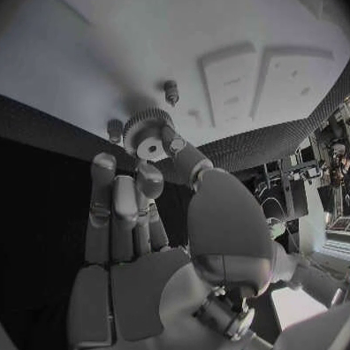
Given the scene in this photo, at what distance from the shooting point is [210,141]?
251 millimetres

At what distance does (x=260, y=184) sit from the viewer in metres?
1.16

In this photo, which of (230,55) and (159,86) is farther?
(159,86)

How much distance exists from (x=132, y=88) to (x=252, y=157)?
464 millimetres

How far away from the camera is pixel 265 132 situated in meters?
0.23

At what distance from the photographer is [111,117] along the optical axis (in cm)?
13.4

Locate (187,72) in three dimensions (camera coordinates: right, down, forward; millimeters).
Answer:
(12, -78, 99)

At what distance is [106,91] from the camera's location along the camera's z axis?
3.90 inches

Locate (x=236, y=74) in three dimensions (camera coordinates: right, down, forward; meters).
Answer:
(0.062, -0.081, 0.096)

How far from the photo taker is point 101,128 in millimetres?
148

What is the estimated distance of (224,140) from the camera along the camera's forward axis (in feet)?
0.85

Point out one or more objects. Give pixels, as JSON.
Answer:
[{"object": "small gear", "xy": [149, 138]}]

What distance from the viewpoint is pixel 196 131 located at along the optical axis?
204 millimetres

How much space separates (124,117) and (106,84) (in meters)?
0.05

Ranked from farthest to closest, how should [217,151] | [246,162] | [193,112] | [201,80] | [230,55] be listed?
[246,162], [217,151], [193,112], [201,80], [230,55]

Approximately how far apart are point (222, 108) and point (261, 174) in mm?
1311

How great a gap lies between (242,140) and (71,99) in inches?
13.02

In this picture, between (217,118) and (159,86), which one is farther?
(217,118)
